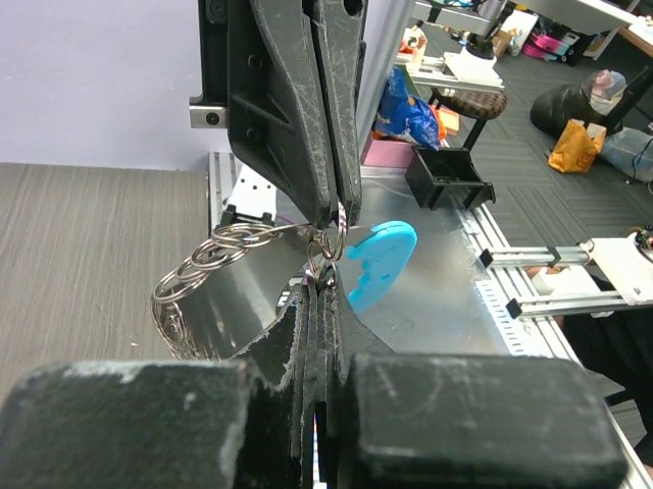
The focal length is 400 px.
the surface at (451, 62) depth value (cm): 128
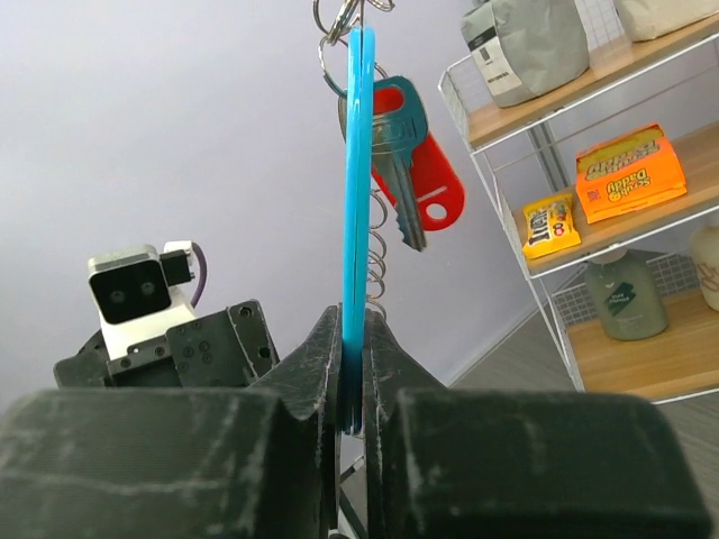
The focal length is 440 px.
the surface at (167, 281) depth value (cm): 29
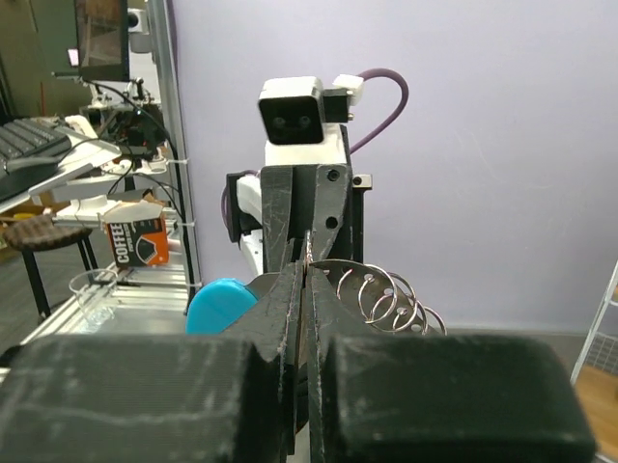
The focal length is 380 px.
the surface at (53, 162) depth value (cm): 50
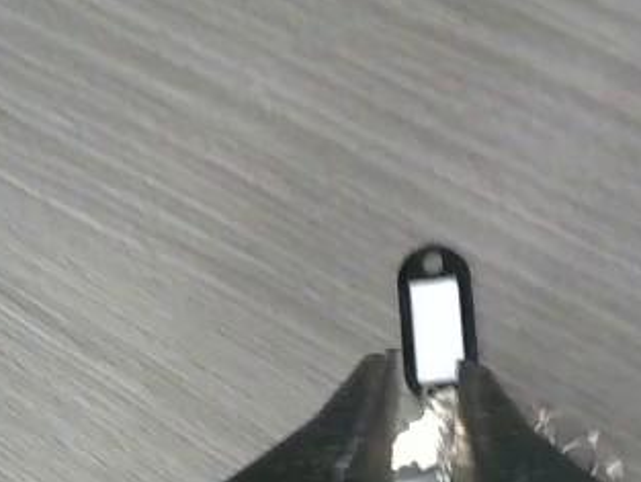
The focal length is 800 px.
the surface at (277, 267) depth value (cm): 25
